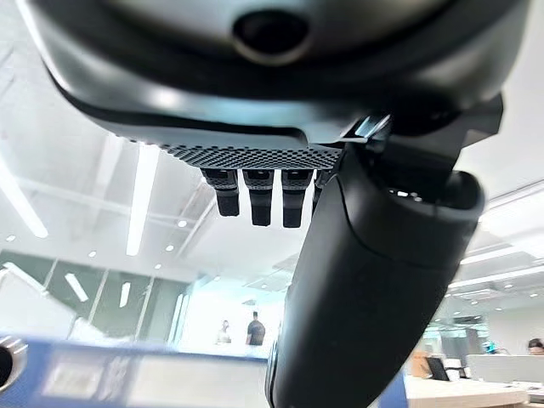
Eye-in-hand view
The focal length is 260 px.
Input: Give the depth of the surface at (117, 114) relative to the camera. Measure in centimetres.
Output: 6
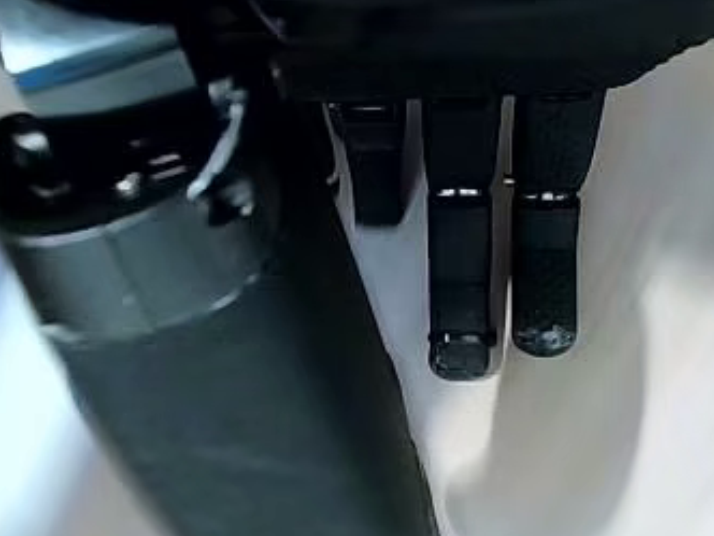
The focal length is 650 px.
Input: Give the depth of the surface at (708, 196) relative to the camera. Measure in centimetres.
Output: 14
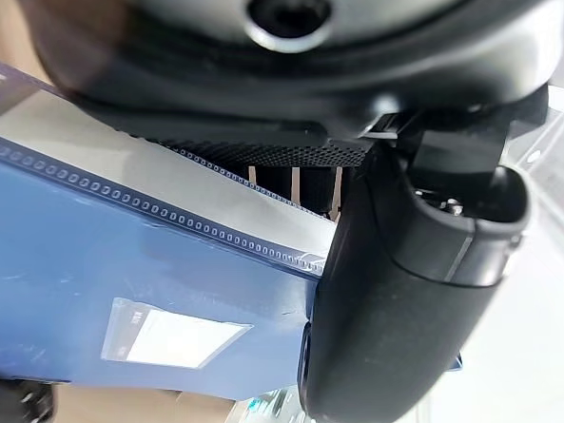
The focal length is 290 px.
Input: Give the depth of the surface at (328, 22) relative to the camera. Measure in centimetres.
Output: 4
